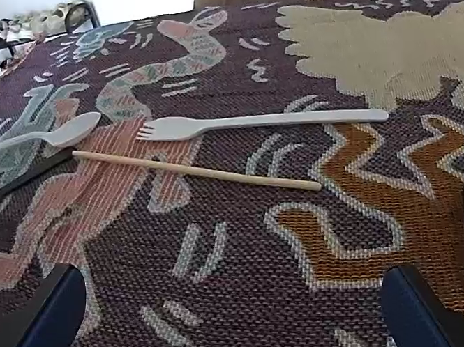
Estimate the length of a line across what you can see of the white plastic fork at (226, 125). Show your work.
Physical span: about 18.2 cm
Edges: (139, 130), (387, 118)
Apparent span = sqrt((387 - 139)^2 + (130 - 118)^2) = 248 px
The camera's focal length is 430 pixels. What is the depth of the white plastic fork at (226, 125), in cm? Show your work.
Depth = focal length * physical span / apparent span = 430 * 18.2 / 248 = 31.6 cm
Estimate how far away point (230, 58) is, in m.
0.41
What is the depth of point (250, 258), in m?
0.21
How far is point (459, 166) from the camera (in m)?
0.23
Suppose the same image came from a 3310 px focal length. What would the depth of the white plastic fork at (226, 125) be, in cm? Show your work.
Depth = focal length * physical span / apparent span = 3310 * 18.2 / 248 = 242.9 cm
